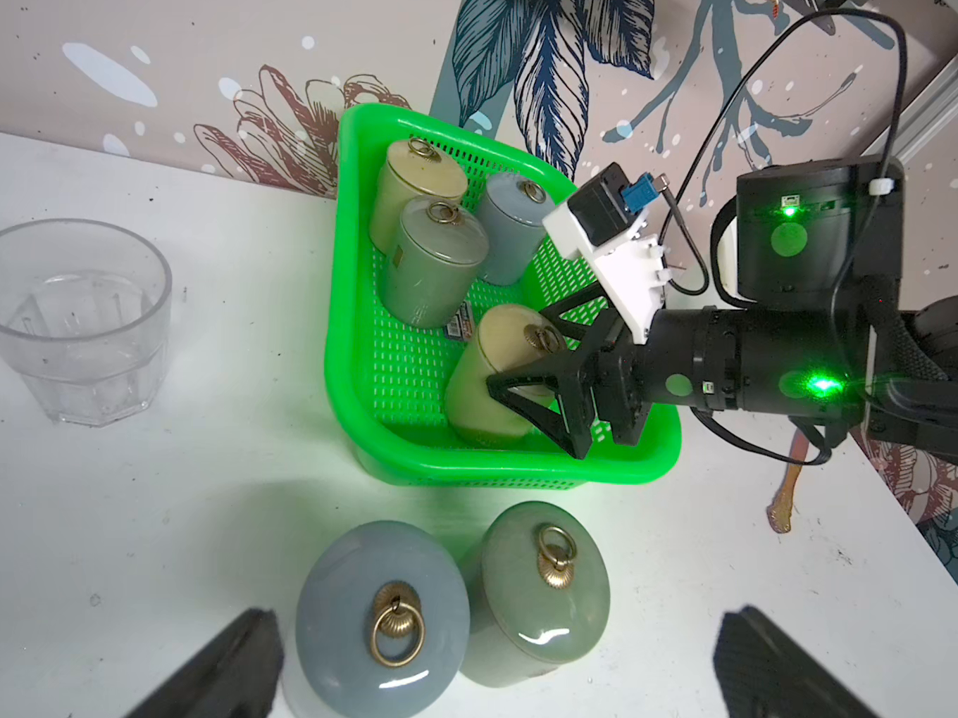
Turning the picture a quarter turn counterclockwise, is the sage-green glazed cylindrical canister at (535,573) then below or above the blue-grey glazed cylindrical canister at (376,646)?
above

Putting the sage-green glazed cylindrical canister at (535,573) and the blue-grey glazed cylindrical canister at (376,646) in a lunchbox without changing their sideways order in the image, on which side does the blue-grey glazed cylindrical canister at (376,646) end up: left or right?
left

